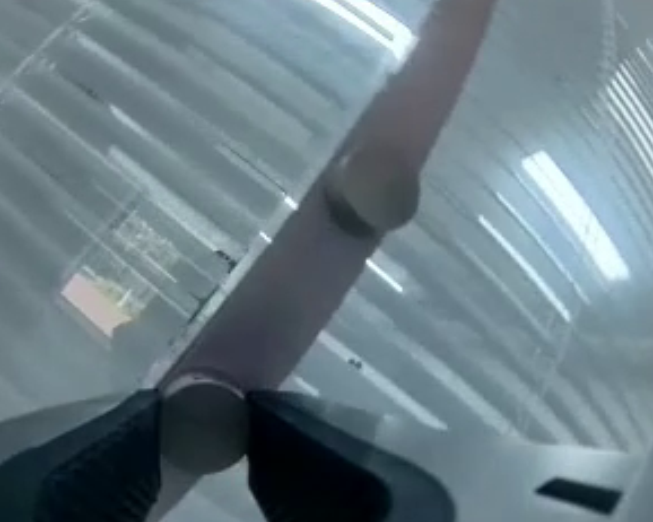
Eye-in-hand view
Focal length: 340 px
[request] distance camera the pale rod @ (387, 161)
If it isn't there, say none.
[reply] Approximately 12.7 centimetres.
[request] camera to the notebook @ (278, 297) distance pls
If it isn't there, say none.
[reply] none
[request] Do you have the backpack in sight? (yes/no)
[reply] No.
